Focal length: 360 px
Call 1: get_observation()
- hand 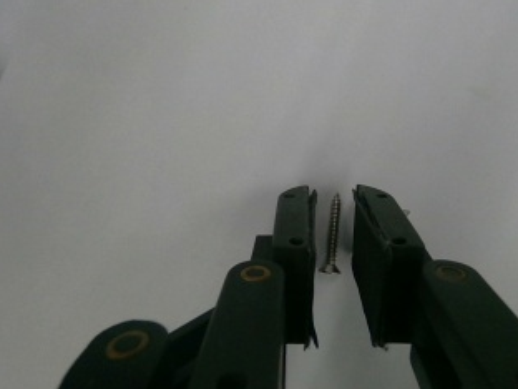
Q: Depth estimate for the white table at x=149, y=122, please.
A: Estimated at 0.112 meters.
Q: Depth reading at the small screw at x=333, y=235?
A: 0.104 meters, roughly.
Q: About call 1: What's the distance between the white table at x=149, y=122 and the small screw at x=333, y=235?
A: It comes to 0.064 meters.
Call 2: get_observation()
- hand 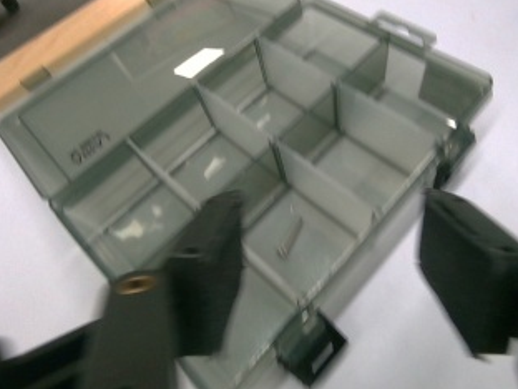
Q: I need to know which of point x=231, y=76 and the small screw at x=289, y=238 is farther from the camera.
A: Point x=231, y=76 is the more distant one.
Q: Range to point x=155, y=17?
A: 0.301 meters or so.
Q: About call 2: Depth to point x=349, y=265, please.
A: Looks like 0.150 meters.
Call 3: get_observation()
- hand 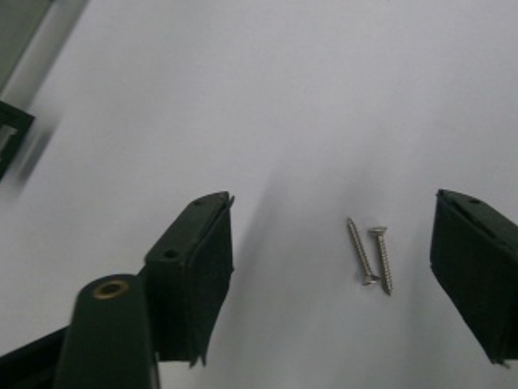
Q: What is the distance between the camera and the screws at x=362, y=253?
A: I'd estimate 0.126 meters.
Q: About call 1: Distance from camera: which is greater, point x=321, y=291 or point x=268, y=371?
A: Point x=321, y=291 is more distant.
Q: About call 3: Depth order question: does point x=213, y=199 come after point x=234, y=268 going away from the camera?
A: no
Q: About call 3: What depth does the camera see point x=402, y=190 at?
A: Close to 0.127 meters.
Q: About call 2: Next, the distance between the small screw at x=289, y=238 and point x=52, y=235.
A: ~0.143 meters
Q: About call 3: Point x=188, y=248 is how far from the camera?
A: Its depth is about 0.073 meters.
